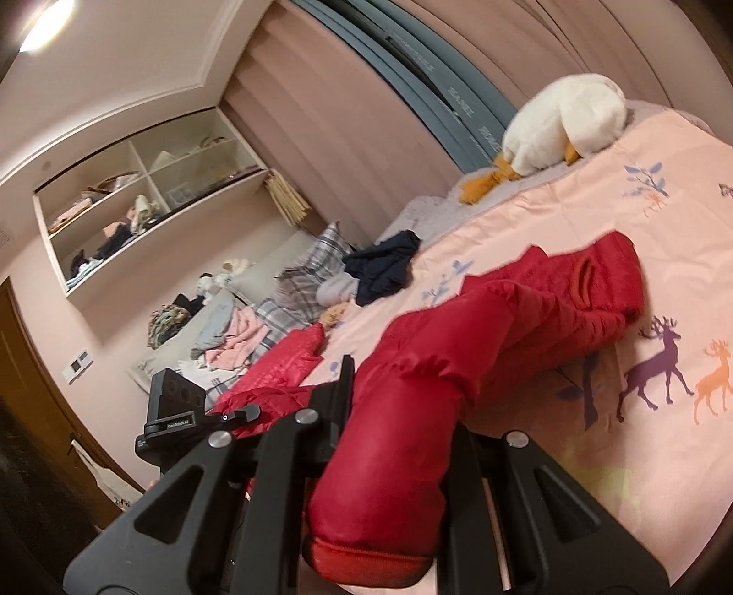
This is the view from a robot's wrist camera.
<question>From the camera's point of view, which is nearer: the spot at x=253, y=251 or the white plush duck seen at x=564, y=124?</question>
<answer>the white plush duck seen at x=564, y=124</answer>
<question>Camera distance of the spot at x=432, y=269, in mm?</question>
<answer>around 895 millimetres</answer>
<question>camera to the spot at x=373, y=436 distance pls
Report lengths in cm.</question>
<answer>around 6.2 centimetres</answer>
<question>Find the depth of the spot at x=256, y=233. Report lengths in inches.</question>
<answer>around 75.6 inches</answer>
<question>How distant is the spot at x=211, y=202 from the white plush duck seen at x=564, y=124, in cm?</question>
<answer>around 188.3 centimetres</answer>
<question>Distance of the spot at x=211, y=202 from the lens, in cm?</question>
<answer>around 158.1 centimetres</answer>
